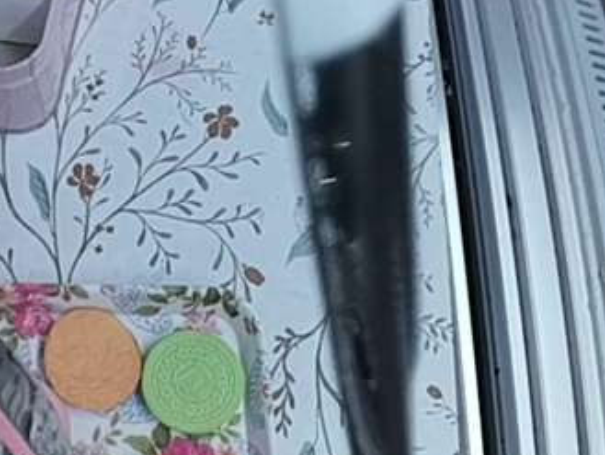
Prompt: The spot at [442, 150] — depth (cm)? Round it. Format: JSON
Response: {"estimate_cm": 35}

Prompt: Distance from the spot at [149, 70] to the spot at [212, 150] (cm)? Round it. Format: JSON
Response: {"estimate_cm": 5}

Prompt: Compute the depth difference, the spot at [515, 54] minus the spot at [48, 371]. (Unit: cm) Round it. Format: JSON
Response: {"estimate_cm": 13}

